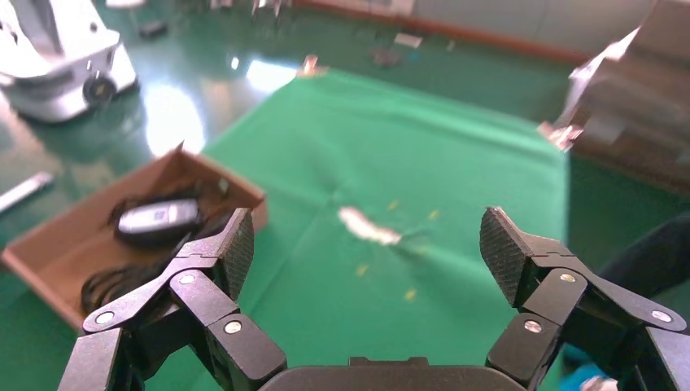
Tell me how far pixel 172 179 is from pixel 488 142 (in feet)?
1.85

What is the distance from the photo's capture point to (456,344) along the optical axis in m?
0.40

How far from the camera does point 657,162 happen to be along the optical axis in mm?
1668

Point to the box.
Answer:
[48, 253]

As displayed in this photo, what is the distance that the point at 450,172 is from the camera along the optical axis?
61.3 cm

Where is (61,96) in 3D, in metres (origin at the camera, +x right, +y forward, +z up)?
(-1.597, 1.966, 0.580)

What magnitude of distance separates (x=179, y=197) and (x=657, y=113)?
1.95m

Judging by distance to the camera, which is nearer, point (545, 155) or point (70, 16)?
point (545, 155)

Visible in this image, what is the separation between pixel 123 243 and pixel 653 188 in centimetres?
221.8

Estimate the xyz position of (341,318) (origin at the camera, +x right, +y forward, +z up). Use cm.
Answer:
(-0.6, 42.1, -14.2)

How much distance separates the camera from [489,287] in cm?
45.8

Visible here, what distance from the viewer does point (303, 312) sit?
425 mm

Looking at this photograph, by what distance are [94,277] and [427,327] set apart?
0.42 metres

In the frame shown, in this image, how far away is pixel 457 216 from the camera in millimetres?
542

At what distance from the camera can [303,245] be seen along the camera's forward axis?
492 millimetres

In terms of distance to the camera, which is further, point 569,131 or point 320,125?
point 569,131

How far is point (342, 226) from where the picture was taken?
20.39 inches

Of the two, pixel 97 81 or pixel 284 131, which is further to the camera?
pixel 97 81
